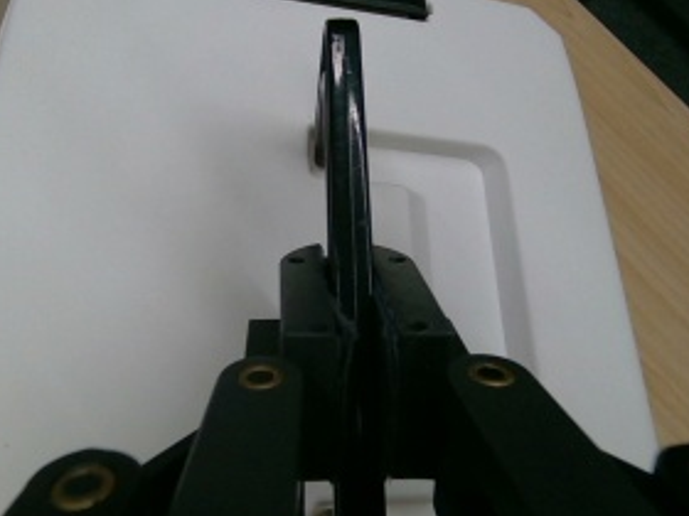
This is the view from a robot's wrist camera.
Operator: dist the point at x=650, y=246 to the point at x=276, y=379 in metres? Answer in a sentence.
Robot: The distance is about 0.326 m.
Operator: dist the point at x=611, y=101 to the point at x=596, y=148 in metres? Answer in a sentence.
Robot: The distance is about 0.044 m.
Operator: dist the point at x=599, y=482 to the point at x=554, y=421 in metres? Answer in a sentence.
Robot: The distance is about 0.009 m.
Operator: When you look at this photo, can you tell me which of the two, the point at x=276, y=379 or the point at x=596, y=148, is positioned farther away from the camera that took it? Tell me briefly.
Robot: Looks like the point at x=596, y=148.
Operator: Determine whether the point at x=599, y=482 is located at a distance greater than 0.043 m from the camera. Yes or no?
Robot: yes
